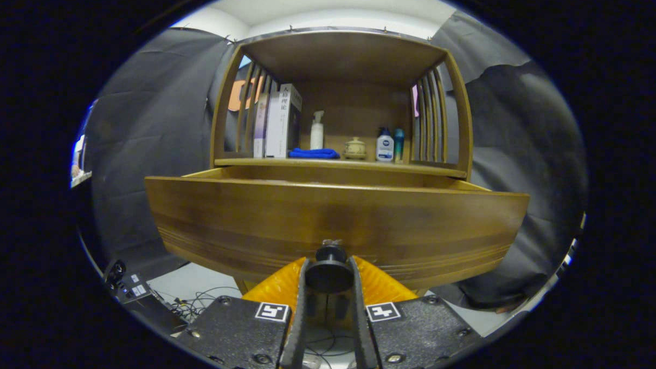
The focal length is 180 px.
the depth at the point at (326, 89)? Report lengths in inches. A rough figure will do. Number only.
23

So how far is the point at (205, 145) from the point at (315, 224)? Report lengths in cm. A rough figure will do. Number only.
124

